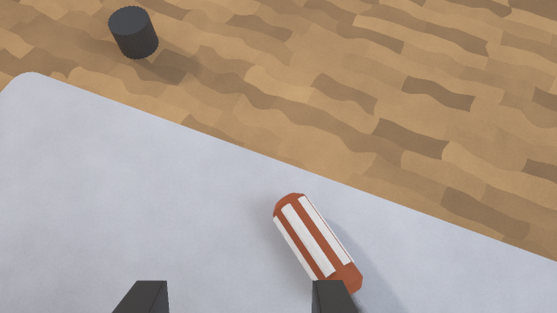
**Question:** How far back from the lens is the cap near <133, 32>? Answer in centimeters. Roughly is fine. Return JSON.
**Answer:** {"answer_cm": 22}

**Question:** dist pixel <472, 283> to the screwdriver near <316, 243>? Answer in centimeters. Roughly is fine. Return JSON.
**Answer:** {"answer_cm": 7}

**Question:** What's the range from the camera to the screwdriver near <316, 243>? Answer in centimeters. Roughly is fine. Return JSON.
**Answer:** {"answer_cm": 16}

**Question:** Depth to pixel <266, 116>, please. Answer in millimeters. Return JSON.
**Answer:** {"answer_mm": 216}

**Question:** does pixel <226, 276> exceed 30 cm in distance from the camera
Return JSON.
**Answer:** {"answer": false}

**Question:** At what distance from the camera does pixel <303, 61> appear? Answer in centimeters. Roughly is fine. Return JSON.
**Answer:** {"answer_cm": 23}

